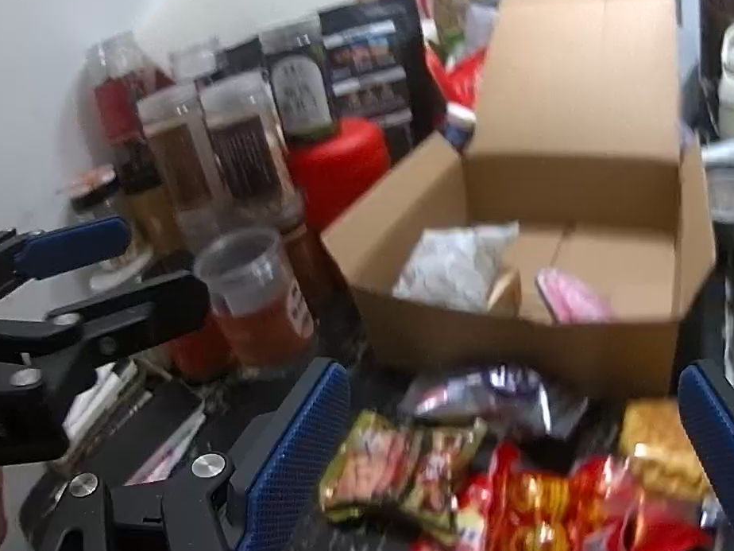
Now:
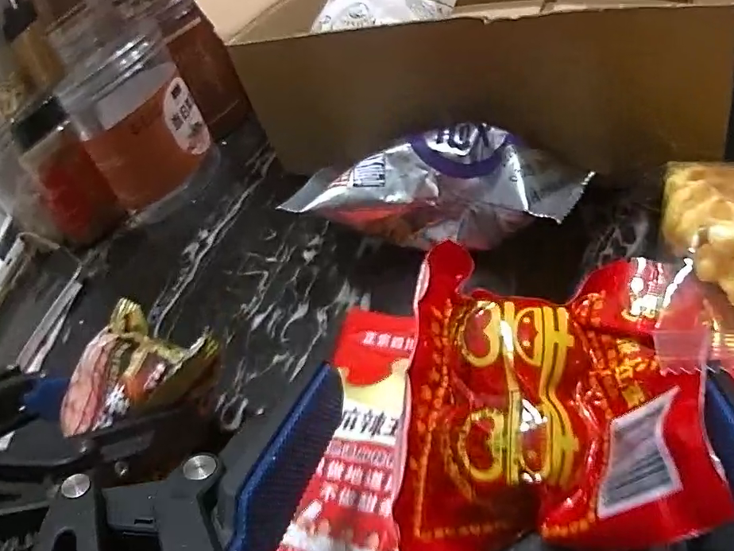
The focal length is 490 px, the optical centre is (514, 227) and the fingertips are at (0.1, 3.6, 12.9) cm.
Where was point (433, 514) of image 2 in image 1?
out of view
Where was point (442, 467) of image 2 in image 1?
out of view
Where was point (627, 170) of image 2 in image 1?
[609, 395]
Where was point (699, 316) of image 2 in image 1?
[630, 492]
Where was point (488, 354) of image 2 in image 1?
[527, 505]
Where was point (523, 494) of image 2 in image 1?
out of view
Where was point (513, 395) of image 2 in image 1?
[538, 524]
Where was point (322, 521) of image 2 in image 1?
out of view
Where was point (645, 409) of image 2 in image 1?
[599, 533]
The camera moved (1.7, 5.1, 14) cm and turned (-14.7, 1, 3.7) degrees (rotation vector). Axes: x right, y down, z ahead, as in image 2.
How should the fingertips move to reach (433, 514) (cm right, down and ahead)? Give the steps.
In image 1: out of view, so can't triangulate
Depth by eye ≈ 11.1 cm
Right of the camera ≈ -2.1 cm
Down from the camera ≈ 7.5 cm
From the fingertips = (right, down, depth) - fingertips = (-2.1, 7.5, 11.1) - (0.1, 3.6, 12.9) = (-2.2, 3.9, -1.8) cm
Between the fingers? no
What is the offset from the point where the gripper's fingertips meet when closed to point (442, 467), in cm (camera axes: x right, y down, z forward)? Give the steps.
In image 1: out of view, so can't triangulate
Depth by eye ≈ 11.2 cm
Right of the camera ≈ -1.8 cm
Down from the camera ≈ 6.0 cm
From the fingertips = (right, down, depth) - fingertips = (-1.8, 6.0, 11.2) - (0.1, 3.6, 12.9) = (-1.9, 2.4, -1.7) cm
Between the fingers? no
